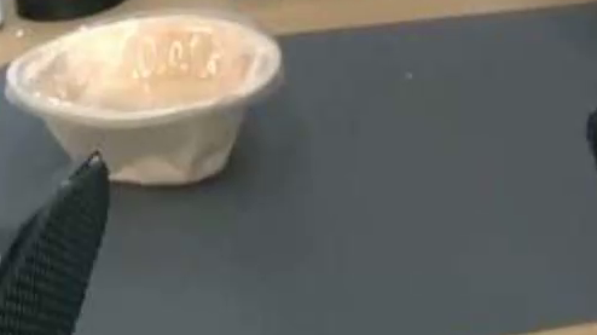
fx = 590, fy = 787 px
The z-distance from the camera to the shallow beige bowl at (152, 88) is 19 in.
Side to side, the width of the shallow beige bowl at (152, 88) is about 7 in.
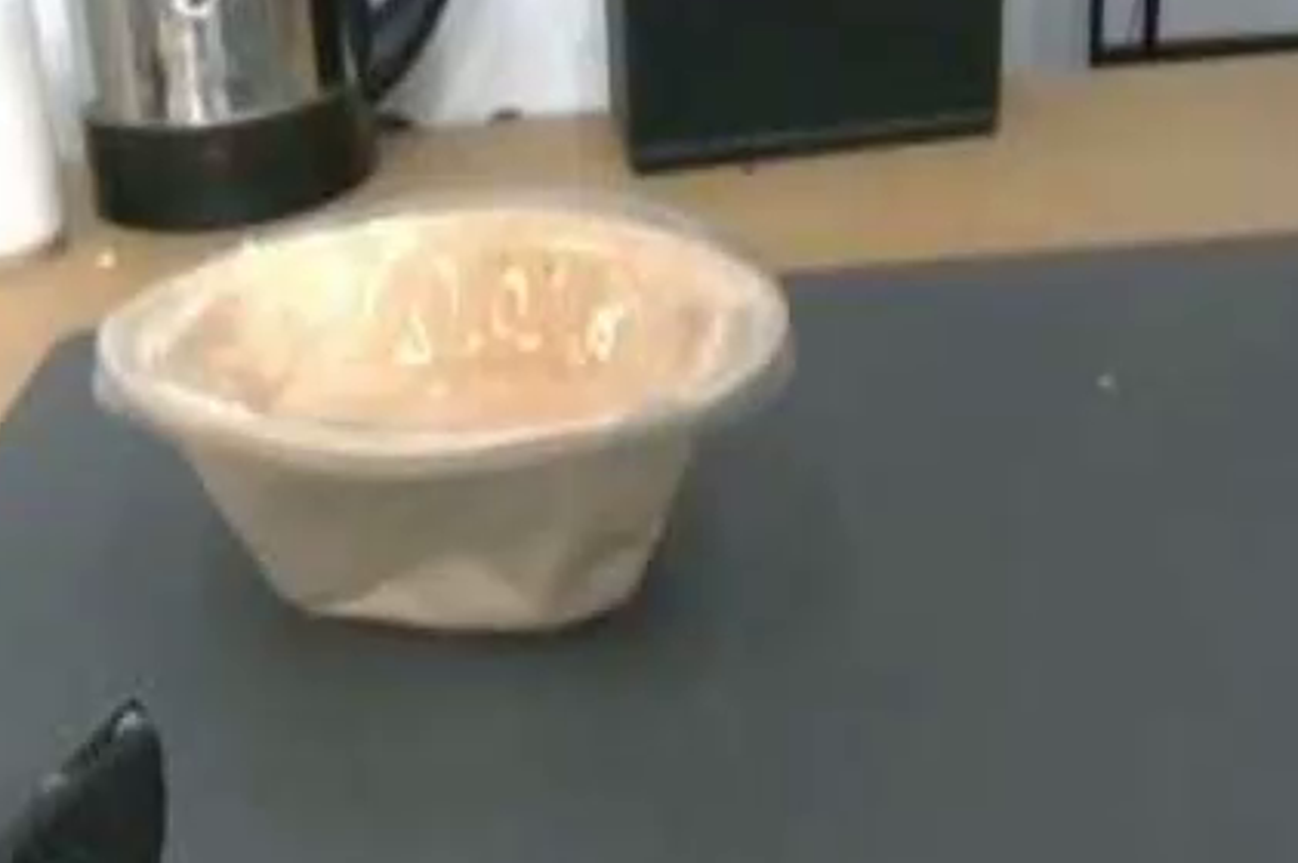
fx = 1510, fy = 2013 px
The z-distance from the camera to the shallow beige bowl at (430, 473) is 14 in.
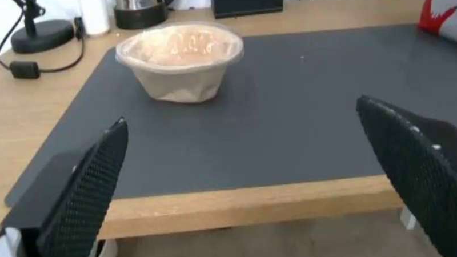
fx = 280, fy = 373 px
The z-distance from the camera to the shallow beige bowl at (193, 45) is 19 in.
